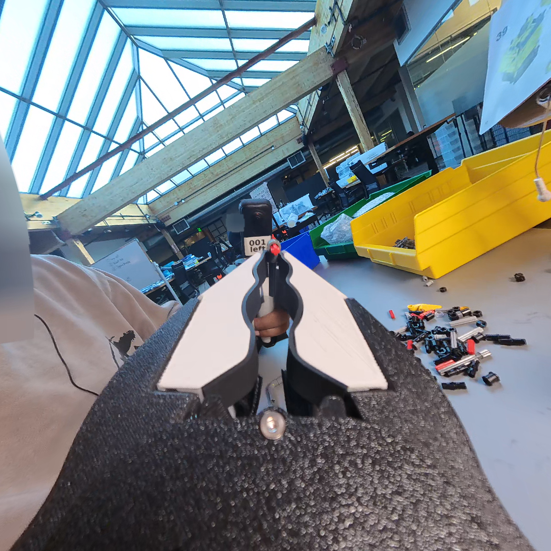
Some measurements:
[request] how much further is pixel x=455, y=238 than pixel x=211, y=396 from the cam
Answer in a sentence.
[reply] It's 0.252 m deeper.
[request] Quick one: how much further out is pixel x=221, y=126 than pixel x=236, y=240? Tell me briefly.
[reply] 4.332 m, approximately.
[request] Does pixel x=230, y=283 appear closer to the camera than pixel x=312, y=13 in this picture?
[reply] yes
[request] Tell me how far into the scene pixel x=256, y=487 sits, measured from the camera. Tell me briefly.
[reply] Approximately 0.043 m.
